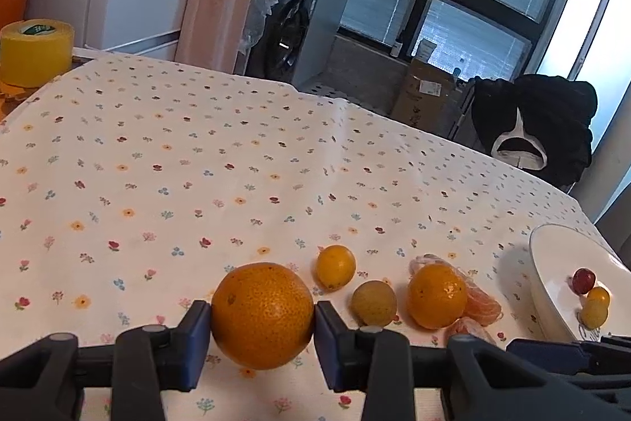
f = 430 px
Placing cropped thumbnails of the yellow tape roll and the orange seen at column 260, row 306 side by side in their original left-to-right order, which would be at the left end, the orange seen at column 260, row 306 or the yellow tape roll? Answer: the yellow tape roll
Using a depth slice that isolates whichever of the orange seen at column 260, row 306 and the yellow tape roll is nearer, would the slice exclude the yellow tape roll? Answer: yes
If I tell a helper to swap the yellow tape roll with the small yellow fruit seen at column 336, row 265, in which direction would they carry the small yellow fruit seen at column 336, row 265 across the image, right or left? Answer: left
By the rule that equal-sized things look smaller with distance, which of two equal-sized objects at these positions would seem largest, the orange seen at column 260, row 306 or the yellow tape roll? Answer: the orange
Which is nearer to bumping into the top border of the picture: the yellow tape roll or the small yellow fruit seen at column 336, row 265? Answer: the yellow tape roll
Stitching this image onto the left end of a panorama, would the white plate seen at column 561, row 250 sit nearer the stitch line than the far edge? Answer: yes
